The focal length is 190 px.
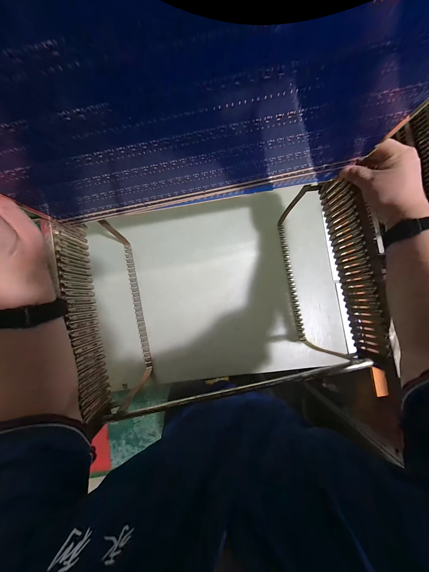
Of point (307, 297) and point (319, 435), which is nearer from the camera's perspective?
point (319, 435)

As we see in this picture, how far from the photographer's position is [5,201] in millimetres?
219

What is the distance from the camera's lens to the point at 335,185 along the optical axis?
37.3 cm

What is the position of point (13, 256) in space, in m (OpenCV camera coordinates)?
(-0.219, -0.032, 0.202)

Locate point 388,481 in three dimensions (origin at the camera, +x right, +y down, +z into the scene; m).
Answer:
(0.147, 0.165, 0.156)

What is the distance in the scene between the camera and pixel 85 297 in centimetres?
34.2

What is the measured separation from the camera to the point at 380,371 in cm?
32.9

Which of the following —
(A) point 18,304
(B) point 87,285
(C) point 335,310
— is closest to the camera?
(A) point 18,304

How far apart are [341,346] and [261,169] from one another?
0.52 m

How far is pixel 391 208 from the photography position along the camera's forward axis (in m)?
0.28

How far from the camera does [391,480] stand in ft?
0.51

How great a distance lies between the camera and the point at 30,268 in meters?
0.22

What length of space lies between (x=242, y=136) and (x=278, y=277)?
405mm

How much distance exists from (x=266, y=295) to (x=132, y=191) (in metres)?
0.43

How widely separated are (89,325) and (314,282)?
556 mm

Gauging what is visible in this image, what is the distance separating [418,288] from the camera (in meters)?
0.25

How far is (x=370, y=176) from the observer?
29.2 cm

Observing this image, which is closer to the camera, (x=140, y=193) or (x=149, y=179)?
(x=149, y=179)

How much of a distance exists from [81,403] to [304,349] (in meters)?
0.53

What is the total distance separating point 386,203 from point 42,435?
55.1 centimetres

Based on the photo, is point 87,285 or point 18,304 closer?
point 18,304

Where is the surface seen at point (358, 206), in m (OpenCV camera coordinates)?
(0.259, -0.144, 0.335)

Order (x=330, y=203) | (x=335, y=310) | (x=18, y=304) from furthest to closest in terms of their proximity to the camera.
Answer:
(x=335, y=310)
(x=330, y=203)
(x=18, y=304)
